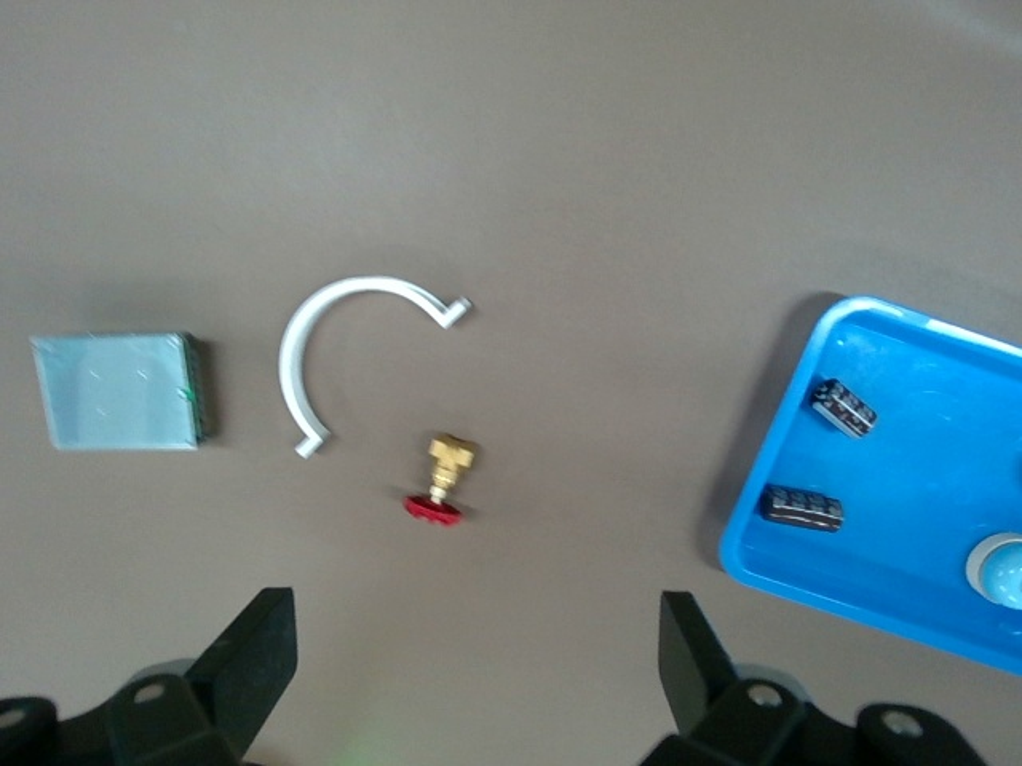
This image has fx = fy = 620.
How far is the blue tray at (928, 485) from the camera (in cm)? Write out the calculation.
Real span ≈ 25.9 cm
Edges: (866, 622), (964, 328)
Apparent span = √((964 − 866)² + (622 − 328)²) = 310 px
Distance from the camera = focal length × real span / apparent span = 620 × 25.9 / 310 = 51.8 cm
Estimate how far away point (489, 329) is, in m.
0.53
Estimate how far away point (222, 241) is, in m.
0.53
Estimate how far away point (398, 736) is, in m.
0.62
